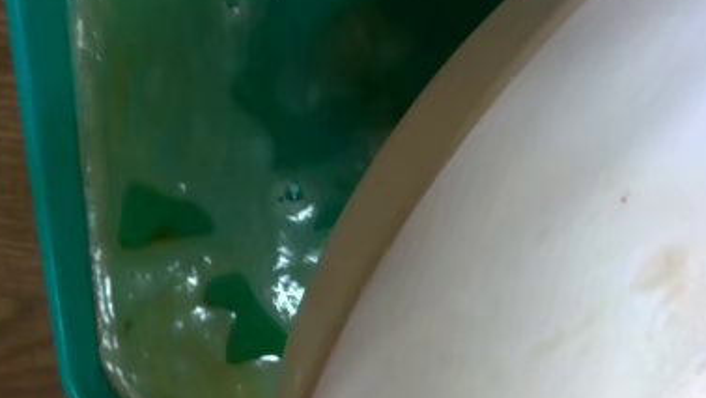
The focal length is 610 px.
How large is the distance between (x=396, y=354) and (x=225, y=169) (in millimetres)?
101

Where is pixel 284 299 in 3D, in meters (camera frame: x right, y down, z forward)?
(-0.023, 0.034, 0.200)

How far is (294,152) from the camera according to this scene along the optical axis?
180mm

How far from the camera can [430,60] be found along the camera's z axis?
0.560 feet

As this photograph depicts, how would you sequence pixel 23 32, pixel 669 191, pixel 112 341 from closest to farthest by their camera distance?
1. pixel 669 191
2. pixel 23 32
3. pixel 112 341

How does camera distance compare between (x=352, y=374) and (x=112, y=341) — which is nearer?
(x=352, y=374)

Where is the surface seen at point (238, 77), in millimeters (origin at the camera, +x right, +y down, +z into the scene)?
(-33, -34, 171)

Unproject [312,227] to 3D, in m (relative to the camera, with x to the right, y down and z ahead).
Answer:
(-0.013, 0.009, 0.190)

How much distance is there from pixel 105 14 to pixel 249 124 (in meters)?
0.050

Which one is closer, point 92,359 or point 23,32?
point 23,32

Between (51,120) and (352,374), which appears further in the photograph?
(51,120)

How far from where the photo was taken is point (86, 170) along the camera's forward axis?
0.182 m

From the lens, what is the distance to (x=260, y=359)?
8.26 inches

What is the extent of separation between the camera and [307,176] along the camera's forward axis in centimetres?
18.3

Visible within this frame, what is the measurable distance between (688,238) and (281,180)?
0.105 meters

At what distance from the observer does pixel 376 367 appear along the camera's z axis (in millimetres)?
98

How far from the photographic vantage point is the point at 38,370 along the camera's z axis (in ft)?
0.705

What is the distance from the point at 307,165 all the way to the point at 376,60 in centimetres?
3.6

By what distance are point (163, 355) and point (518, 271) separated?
147mm

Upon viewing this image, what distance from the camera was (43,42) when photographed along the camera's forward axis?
0.163 metres

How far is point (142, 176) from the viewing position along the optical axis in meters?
0.183

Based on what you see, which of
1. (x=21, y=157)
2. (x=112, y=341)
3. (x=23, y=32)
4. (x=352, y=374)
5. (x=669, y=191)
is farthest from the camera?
(x=112, y=341)

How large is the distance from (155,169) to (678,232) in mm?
136
